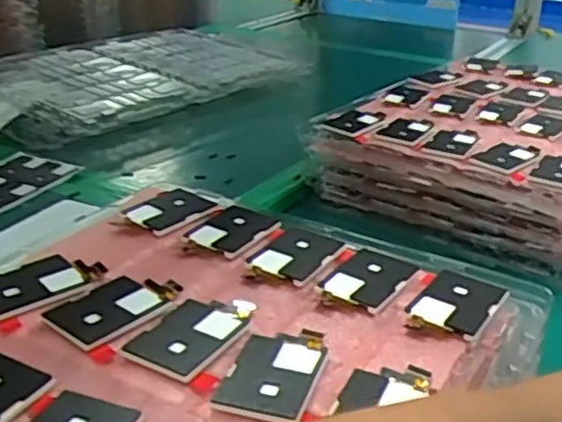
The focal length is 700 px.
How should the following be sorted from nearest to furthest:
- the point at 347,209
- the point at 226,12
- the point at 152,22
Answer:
1. the point at 347,209
2. the point at 152,22
3. the point at 226,12

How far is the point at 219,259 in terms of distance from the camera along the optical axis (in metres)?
0.372

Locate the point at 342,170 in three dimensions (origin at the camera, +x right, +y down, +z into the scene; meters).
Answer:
(0.053, -0.034, 0.602)

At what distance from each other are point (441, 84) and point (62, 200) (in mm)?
371

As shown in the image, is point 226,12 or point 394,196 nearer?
point 394,196

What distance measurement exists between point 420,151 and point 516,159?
0.073 meters

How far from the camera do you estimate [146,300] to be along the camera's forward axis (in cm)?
32.8

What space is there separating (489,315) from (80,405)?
0.184 meters

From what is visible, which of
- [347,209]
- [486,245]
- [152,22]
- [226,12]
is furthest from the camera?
[226,12]

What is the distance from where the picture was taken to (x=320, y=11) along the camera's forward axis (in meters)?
1.370

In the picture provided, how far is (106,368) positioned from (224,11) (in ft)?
3.261

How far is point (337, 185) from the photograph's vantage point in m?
0.602

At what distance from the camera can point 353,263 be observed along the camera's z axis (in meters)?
0.358

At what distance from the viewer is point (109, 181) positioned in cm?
62.5

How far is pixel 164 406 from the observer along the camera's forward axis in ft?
0.895

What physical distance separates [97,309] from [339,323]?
0.358ft

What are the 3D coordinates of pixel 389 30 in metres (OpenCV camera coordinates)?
(0.209, -0.346, 1.355)

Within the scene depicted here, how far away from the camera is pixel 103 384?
0.937 feet

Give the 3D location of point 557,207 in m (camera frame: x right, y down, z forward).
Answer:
(0.193, -0.002, 0.482)

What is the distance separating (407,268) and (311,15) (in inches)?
42.06

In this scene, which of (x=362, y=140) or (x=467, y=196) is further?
(x=362, y=140)

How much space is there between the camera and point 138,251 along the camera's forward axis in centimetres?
37.8

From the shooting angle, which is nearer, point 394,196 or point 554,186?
point 554,186
